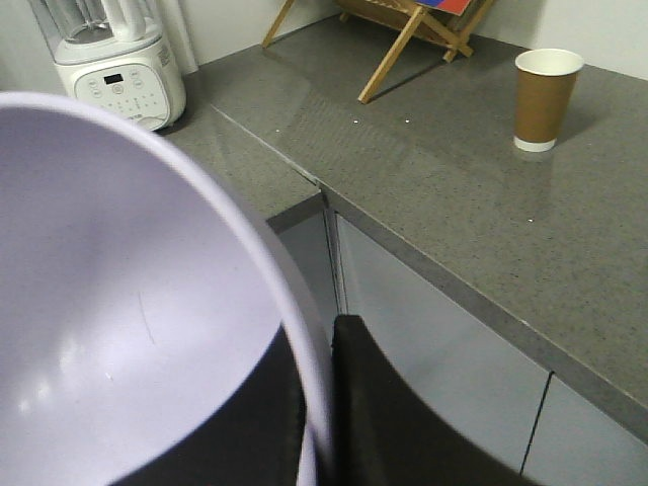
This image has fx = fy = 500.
Operator: What distance separates point (203, 247) from the camera, in millimetres? Roughly is fine. Answer in JSON.
Robot: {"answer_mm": 146}
Operator: What distance separates point (587, 448) from the camera, in millimetres? Roughly is fine. Answer in JSON.
Robot: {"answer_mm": 561}
Operator: What distance separates point (38, 150) from the camera, in millimetres? Roughly is fine. Answer in JSON.
Robot: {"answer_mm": 128}
Operator: What distance separates point (349, 318) from the camera, in millimetres? Roughly is fine. Answer in JSON.
Robot: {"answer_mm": 113}
Operator: What distance separates point (463, 18) from the camera, in millimetres? Roughly is fine. Answer in JSON.
Robot: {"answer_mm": 1053}
